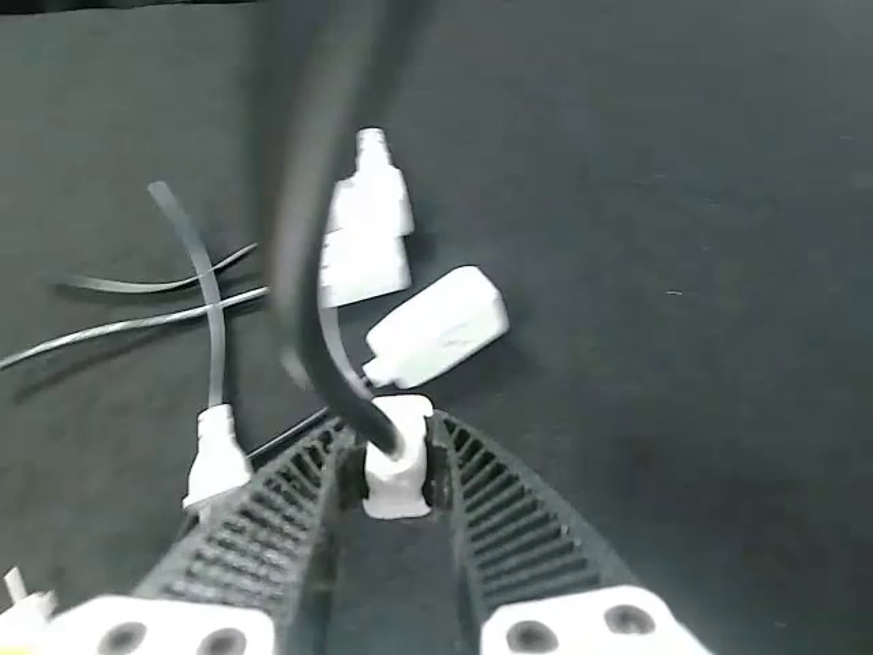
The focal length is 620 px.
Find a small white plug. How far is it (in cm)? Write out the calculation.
Location: (394, 475)
Endpoints: (396, 519), (399, 396)
Apparent span = sqrt((399 - 396)^2 + (519 - 396)^2) = 123 px
Real span ≈ 2.5 cm
Depth = focal length * real span / apparent span = 620 * 2.5 / 123 = 12.6 cm
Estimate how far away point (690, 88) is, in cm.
29.3
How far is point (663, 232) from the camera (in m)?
0.259
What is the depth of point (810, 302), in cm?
23.4
